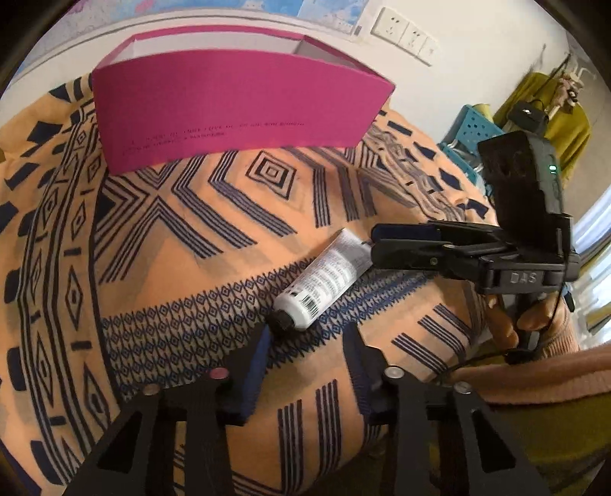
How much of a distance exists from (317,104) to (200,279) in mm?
192

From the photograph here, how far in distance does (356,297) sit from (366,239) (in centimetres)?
5.7

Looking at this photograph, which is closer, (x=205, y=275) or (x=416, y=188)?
(x=205, y=275)

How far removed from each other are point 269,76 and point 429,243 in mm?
175

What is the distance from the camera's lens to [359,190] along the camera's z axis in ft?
0.743

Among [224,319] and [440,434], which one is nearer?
[440,434]

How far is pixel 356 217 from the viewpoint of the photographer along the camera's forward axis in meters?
0.203

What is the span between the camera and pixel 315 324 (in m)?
0.141

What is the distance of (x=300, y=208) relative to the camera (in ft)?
0.615

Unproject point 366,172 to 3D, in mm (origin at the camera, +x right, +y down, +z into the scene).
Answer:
(70, -111, 250)

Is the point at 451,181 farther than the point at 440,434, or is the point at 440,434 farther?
the point at 451,181

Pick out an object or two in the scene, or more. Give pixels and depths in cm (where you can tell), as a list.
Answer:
- orange cloth (183,267): 13.2 cm
- white tube (325,278): 13.6 cm
- peach sleeve (553,377)
- open magenta box (237,111): 16.2 cm
- hanging mustard garment (564,126)
- blue perforated crate (469,133): 64.3 cm

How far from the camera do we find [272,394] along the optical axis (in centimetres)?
11.2

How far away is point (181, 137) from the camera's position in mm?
158

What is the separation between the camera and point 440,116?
619 millimetres

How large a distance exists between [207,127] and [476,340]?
0.313m

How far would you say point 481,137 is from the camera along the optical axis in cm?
60.5

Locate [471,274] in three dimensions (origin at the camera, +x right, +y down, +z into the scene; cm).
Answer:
(8.9, 0.3, 10.4)
